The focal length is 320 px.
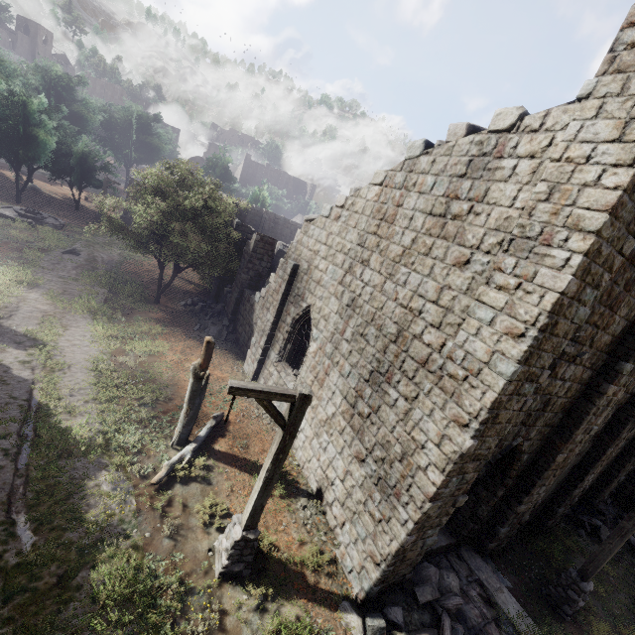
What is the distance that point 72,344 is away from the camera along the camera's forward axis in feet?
41.3

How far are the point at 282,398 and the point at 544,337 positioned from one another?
15.5 ft

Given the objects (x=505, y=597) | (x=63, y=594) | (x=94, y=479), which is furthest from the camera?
(x=505, y=597)

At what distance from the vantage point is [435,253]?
7.75m

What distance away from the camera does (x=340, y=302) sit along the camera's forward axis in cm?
1074

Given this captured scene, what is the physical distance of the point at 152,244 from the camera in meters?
17.2

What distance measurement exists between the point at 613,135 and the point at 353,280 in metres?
6.61

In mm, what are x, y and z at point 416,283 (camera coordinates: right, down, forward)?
(2522, -874, 8109)

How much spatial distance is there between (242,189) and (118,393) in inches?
2522

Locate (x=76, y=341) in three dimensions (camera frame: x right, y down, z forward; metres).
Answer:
(-9.74, 0.98, 12.86)

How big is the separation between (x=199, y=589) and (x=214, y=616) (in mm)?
601

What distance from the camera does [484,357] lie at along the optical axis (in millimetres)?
6062

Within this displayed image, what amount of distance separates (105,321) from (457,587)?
663 inches

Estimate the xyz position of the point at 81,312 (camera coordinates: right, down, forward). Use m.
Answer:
(-11.25, -0.26, 15.16)

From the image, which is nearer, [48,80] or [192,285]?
[192,285]

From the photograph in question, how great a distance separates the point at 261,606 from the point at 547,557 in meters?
10.8

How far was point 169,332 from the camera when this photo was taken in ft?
54.2

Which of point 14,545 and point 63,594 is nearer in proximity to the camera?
point 63,594

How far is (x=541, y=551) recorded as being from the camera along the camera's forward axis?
1176 centimetres

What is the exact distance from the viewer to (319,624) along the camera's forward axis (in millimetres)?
6453

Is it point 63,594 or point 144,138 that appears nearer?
point 63,594

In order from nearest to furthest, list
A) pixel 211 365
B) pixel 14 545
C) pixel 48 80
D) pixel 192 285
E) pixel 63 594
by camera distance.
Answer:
1. pixel 63 594
2. pixel 14 545
3. pixel 211 365
4. pixel 192 285
5. pixel 48 80

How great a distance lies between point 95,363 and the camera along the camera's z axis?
473 inches
